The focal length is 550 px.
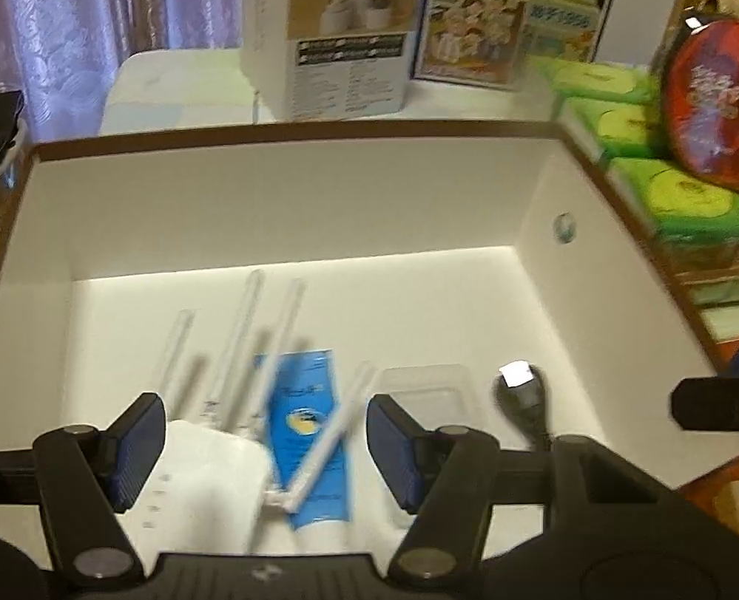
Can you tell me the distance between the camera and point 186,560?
0.06 m

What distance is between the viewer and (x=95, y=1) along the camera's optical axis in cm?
117.4

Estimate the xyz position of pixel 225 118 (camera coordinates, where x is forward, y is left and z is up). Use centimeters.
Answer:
(49.8, 13.5, 17.5)

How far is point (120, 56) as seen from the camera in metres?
1.30

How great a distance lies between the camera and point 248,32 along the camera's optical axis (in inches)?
19.57

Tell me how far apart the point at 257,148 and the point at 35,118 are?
1479 millimetres

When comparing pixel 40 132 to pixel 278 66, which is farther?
pixel 40 132

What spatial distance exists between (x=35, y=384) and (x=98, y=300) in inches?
4.11

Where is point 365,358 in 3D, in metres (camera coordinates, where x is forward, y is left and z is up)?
(0.349, 0.002, -0.037)

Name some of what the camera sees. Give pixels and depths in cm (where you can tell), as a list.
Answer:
- blue packet (309, 430)
- clear plastic case (424, 386)
- white product carton (335, 24): 43.5 cm
- coiled black USB cable (524, 400)

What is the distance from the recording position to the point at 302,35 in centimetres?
43.1

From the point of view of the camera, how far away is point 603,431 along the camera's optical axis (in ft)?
1.10

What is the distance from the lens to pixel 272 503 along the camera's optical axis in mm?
244

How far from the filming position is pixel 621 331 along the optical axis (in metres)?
0.32

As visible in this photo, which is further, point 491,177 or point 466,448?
point 491,177

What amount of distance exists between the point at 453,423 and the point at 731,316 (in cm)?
30.8

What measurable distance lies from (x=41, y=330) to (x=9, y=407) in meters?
0.07

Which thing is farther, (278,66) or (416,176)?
(278,66)
